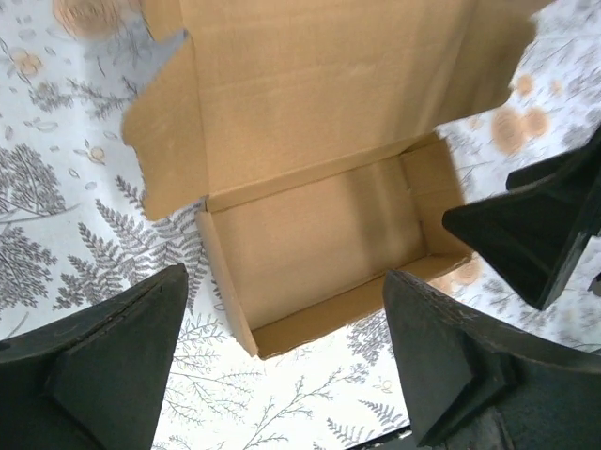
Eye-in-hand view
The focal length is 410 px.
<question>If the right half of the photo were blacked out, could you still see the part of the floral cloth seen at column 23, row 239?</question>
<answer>yes</answer>
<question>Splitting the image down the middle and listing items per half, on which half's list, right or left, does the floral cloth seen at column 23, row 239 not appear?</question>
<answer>right</answer>
